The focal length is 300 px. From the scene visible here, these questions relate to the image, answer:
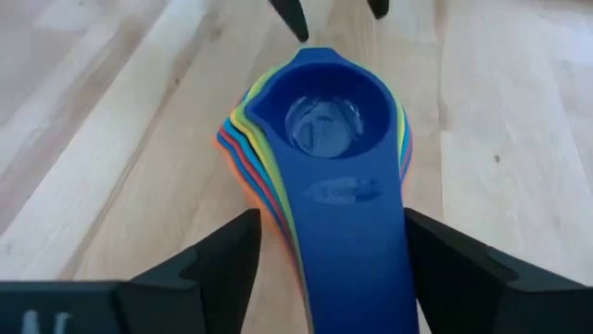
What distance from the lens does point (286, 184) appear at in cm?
9.3

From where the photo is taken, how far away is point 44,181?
17.1cm

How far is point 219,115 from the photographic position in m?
0.200

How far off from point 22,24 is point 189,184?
211 millimetres

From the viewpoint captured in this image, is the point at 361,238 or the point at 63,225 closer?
the point at 361,238

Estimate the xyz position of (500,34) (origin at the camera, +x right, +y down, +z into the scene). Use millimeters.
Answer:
(177, -117, 258)

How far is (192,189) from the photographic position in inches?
6.80

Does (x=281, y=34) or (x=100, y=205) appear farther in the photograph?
(x=281, y=34)

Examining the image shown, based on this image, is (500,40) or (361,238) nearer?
(361,238)

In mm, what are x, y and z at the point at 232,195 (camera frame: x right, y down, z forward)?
(-38, 15, 172)

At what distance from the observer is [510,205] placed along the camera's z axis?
17.6 cm

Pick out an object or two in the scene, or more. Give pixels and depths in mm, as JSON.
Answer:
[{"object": "stacked handles", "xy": [352, 250], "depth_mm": 87}]

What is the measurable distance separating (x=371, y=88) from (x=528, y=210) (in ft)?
0.454

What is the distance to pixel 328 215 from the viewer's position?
0.294 feet

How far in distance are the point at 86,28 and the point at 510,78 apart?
34.0 centimetres

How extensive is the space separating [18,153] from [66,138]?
2.7 cm

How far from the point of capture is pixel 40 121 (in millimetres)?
192

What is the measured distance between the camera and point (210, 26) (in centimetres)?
24.7
